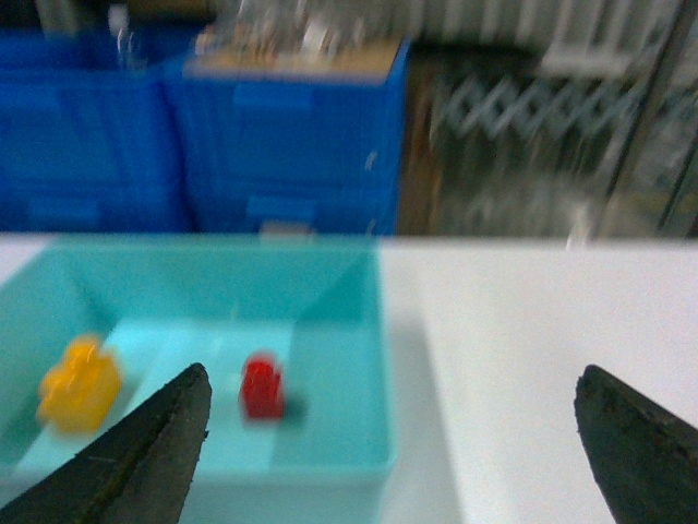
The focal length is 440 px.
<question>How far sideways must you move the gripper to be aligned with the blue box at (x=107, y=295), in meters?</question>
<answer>Estimate: 0.267 meters to the left.</answer>
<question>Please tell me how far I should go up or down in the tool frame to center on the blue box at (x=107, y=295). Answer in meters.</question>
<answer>For the arm to point straight at the blue box at (x=107, y=295), its up/down shift in the gripper frame is 0.173 meters down.</answer>
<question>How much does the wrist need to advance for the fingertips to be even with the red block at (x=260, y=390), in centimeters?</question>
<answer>Still 17.2 centimeters.</answer>
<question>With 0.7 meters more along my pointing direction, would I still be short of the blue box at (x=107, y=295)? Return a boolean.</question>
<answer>False</answer>
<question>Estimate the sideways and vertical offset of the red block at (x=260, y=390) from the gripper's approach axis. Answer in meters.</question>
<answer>Go 0.086 meters to the left and 0.180 meters down.</answer>
